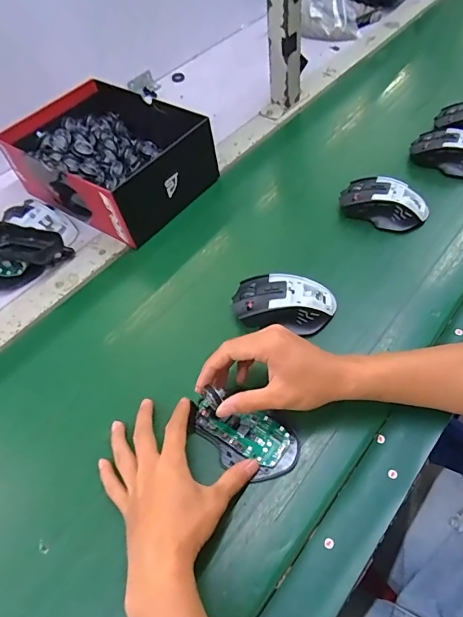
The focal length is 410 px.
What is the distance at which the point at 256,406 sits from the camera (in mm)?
362

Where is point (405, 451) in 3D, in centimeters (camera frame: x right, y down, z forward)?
(16.8, 13.9, 36.7)

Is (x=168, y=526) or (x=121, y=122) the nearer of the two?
(x=168, y=526)

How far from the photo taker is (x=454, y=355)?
363mm

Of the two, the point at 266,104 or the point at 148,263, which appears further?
the point at 266,104

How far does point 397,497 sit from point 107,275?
1.568 feet

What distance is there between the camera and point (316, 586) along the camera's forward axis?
312 millimetres

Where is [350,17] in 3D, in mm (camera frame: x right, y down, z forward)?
(251, -589, 902)

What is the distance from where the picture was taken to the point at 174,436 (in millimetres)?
364

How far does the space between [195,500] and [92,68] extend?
112.6 cm

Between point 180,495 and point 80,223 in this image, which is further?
point 80,223

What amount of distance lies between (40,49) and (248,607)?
1.225 m

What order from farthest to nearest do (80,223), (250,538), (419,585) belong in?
(80,223), (419,585), (250,538)

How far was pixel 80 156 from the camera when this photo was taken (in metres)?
0.667

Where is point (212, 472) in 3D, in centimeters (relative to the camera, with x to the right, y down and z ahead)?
(-1.7, 15.5, 37.1)

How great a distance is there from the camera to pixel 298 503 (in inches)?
13.97

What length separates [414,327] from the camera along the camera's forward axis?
449mm

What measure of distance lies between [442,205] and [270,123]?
325mm

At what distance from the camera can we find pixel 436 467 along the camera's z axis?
1.665 feet

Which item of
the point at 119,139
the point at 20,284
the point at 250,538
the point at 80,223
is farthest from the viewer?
the point at 119,139

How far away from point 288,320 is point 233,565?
0.819 ft

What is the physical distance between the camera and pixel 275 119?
2.423 feet

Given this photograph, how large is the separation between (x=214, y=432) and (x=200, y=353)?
287 mm
